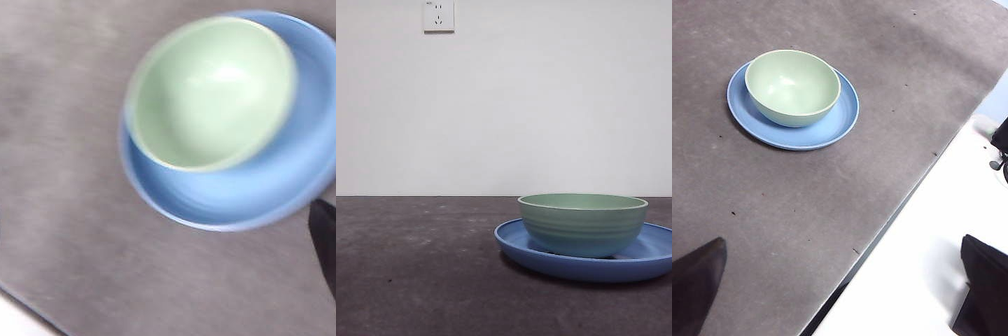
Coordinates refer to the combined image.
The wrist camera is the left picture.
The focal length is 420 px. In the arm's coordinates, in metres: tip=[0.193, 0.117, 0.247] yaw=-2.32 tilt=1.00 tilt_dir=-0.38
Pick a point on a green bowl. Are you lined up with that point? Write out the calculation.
Green bowl: pixel (208, 91)
Where the gripper would land if lowered straight down: (315, 302)
Error right in the image ≈ -0.057 m
Error up in the image ≈ 0.180 m
Image right, in the arm's axes = (cos(yaw), sin(yaw)) = (cos(-2.32), sin(-2.32)) = (-0.681, -0.732)
Image up, in the arm's axes = (-sin(yaw), cos(yaw)) = (0.732, -0.681)
Move = error right * image right + error up * image up = -0.057 * (-0.681, -0.732) + 0.180 * (0.732, -0.681) = (0.171, -0.081) m
Goal = tip + move = (0.193, 0.117) + (0.171, -0.081) = (0.364, 0.036) m
Distance to move = sqrt(0.171^2 + (-0.081)^2) = 0.189 m
Lined up (within 0.02 m)? 0.189 >= 0.02, so no
